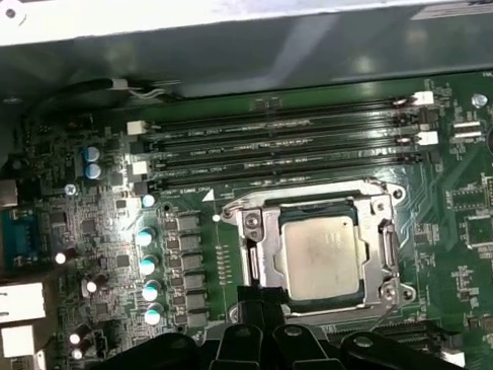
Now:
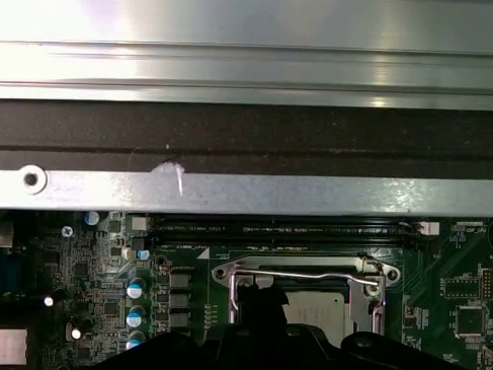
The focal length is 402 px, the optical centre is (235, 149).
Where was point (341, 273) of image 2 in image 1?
[346, 197]
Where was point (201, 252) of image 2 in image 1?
[206, 195]
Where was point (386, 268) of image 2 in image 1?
[390, 187]
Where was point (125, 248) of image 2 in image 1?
[129, 199]
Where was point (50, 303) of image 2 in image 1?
[62, 260]
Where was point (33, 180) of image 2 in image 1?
[14, 14]
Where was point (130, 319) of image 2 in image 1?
[143, 267]
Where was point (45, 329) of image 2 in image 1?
[60, 288]
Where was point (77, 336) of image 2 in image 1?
[93, 289]
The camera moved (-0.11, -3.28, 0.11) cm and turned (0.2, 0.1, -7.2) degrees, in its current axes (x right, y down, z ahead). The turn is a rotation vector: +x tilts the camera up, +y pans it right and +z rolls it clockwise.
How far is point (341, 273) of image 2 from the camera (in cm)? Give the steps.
Same point in image 1: (346, 197)
Lens distortion: small
Corrected for the turn = (346, 197) rotated by (-0.2, -0.1, 7.2) degrees = (338, 212)
Parallax in y = 212 - 273 = -61 px
Pixels from centre = 212 - 149 = 63 px
Depth = (focal length * move down - pixels from centre * move ahead) / parallax = (402 * (-3.28) - 63 * 0.11) / (-61) = (-1318.56 - 6.93) / (-61) = -1325.49 / (-61) = 21.7 cm
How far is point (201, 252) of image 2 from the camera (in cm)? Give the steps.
Same point in image 1: (206, 195)
Lens distortion: small
Corrected for the turn = (206, 195) rotated by (-0.2, -0.1, 7.2) degrees = (200, 192)
Parallax in y = 192 - 252 = -60 px
Pixels from centre = 192 - 149 = 43 px
Depth = (focal length * move down - pixels from centre * move ahead) / parallax = (402 * (-3.28) - 43 * 0.11) / (-60) = (-1318.56 - 4.73) / (-60) = -1323.29 / (-60) = 22.1 cm
